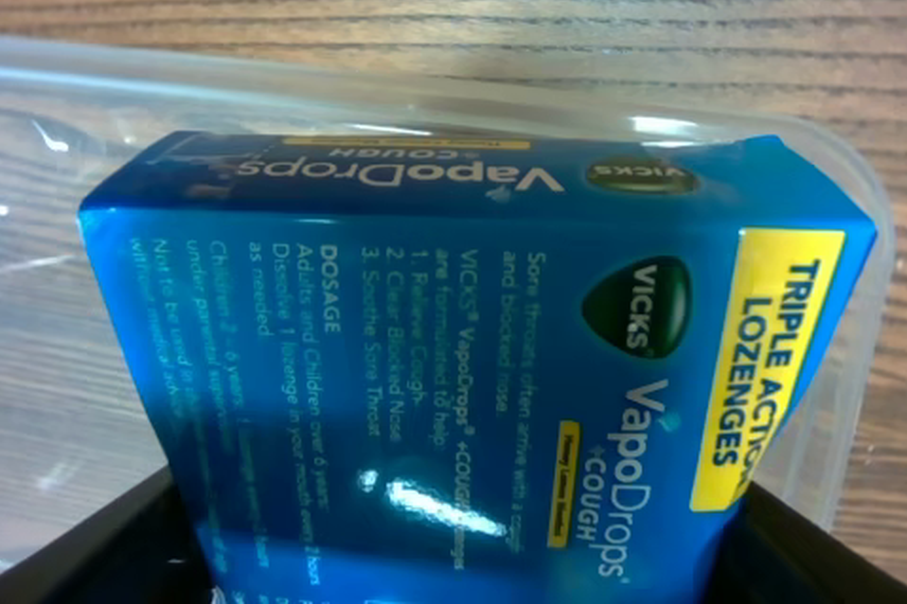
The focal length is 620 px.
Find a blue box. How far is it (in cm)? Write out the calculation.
Position in the image: (474, 337)
Edges: (132, 367), (814, 372)
Span in the image = √((814 - 132)² + (372 - 367)²) = 682 px
Physical span ≈ 7.0 cm
Distance from the camera = focal length · physical span / span in the image = 620 · 7.0 / 682 = 6.4 cm
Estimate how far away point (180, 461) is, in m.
0.072
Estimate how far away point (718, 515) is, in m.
0.069
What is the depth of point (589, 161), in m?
0.065
